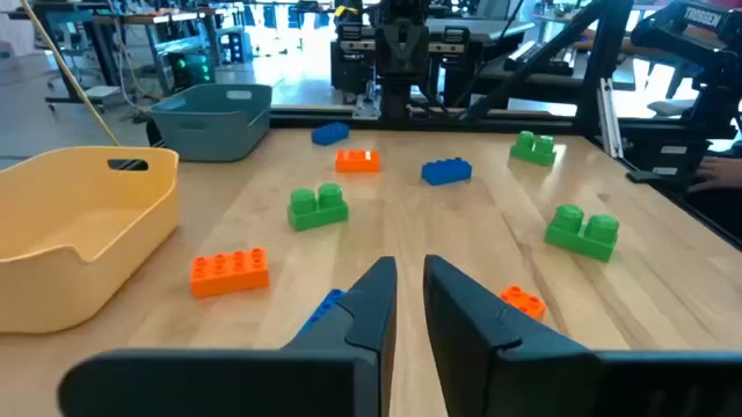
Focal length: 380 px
Find the left/right offset of the blue block seen at x=446, y=172 relative to the tips of the gripper. A rough figure will do. Write numbers in words.
Three inches to the right.
what's the side-to-side gap from the fingers to the orange-red block seen at x=227, y=272
A rough figure will do. Write numbers in words.
Five inches to the left.
How much more must the gripper move forward for its fingers to be level with the blue block seen at x=446, y=172? A rough figure will do. Write numbers in words.
Sixteen inches.
